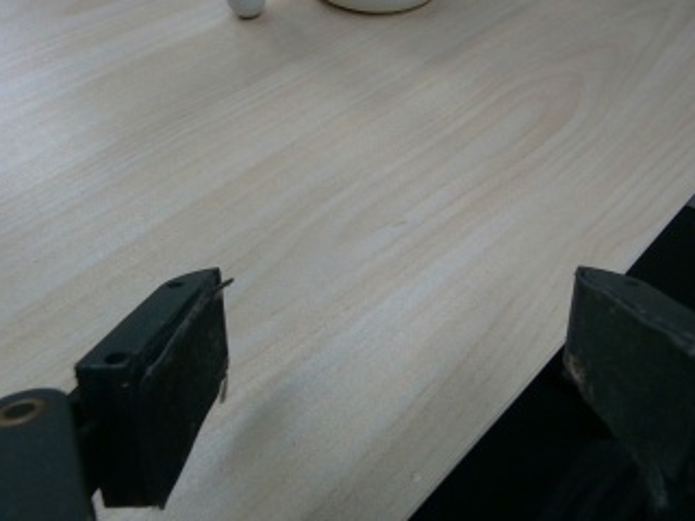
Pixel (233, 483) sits 10.7cm from the camera.
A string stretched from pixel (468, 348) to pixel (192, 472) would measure 7.4cm.
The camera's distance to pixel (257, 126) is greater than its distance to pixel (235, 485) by 6.6cm.
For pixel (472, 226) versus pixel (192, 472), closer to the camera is pixel (192, 472).
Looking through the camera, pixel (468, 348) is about 12.6cm away.
